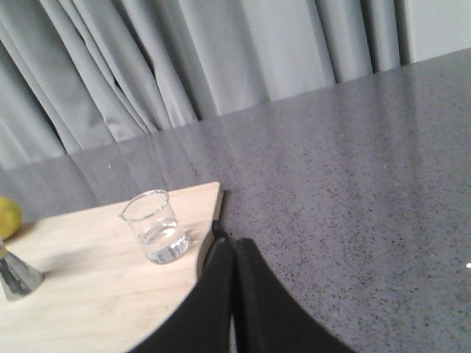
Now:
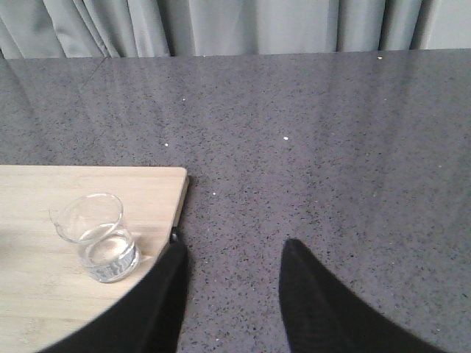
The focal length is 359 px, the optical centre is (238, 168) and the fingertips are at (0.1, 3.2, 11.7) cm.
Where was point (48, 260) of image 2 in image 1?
[116, 260]
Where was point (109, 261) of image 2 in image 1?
[166, 245]
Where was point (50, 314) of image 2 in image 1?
[122, 292]
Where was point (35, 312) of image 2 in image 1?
[110, 293]
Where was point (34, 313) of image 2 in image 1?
[109, 294]
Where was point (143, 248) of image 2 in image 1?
[191, 237]
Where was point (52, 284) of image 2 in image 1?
[122, 274]
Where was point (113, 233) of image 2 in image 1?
[166, 225]
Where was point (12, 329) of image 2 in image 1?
[94, 306]
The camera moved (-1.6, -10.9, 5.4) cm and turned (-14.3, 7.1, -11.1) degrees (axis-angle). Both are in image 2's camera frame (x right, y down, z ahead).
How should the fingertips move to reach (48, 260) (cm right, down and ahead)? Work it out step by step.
Same point in image 1: (116, 260)
Lens distortion: small
With the camera's turn undone = (116, 260) rotated by (14.3, -7.1, 11.1) degrees = (60, 141)
Parallax in y = 141 - 260 = -119 px
Pixels from centre = 141 - 168 = -27 px
Depth = (focal length * move down - pixels from centre * move ahead) / parallax = (359 * (-10.9) - (-27) * 5.4) / (-119) = (-3913.1 - (-145.8)) / (-119) = -3767.3 / (-119) = 31.7 cm
Right of the camera ≈ -16.6 cm
Down from the camera ≈ 8.0 cm
From the fingertips = (right, down, depth) - fingertips = (-16.6, 8.0, 31.7) - (0.1, 3.2, 11.7) = (-16.7, 4.8, 20.0) cm
Is that point where the fingertips would close? no
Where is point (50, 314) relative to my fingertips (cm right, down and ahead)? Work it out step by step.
Same point in image 1: (122, 292)
Lens distortion: small
With the camera's turn undone = (122, 292) rotated by (14.3, -7.1, 11.1) degrees = (64, 173)
Parallax in y = 173 - 314 = -141 px
Pixels from centre = 173 - 168 = 5 px
Depth = (focal length * move down - pixels from centre * move ahead) / parallax = (359 * (-10.9) - 5 * 5.4) / (-141) = (-3913.1 - 27) / (-141) = -3940.1 / (-141) = 27.9 cm
Right of the camera ≈ -14.4 cm
Down from the camera ≈ 11.2 cm
From the fingertips = (right, down, depth) - fingertips = (-14.4, 11.2, 27.9) - (0.1, 3.2, 11.7) = (-14.5, 8.0, 16.2) cm
Is that point where the fingertips would close? no
